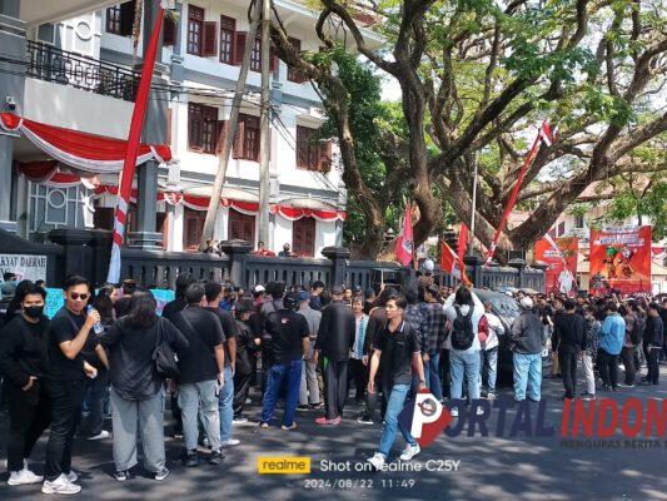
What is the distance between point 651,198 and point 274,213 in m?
12.1

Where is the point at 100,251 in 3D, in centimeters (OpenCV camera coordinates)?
(-341, 1, 1102)

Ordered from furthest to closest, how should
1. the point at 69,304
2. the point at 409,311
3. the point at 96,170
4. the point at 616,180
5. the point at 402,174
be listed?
the point at 616,180
the point at 402,174
the point at 96,170
the point at 409,311
the point at 69,304

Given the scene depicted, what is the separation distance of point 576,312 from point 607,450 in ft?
12.9

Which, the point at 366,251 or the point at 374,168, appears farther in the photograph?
the point at 374,168

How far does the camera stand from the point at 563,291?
21003 millimetres

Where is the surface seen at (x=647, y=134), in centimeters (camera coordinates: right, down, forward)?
(804, -296, 1873)

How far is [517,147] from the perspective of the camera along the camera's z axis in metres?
25.8

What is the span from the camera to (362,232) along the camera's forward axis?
29447 millimetres

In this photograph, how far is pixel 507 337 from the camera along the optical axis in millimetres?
12204

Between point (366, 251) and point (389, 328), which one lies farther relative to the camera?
point (366, 251)

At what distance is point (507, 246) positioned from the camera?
22.3 m

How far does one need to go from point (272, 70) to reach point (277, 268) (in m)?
13.0

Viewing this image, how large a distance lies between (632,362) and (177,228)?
1433 centimetres

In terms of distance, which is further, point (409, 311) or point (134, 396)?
point (409, 311)

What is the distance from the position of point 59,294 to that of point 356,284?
744 cm

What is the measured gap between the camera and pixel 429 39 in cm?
1687

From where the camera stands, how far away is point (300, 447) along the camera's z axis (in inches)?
307

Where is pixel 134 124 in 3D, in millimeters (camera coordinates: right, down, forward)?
(-2534, -1604, 9555)

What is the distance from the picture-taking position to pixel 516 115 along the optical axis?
16.4 meters

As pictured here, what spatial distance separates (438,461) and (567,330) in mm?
4617

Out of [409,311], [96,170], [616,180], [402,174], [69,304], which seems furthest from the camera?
[616,180]

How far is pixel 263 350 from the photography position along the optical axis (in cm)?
874
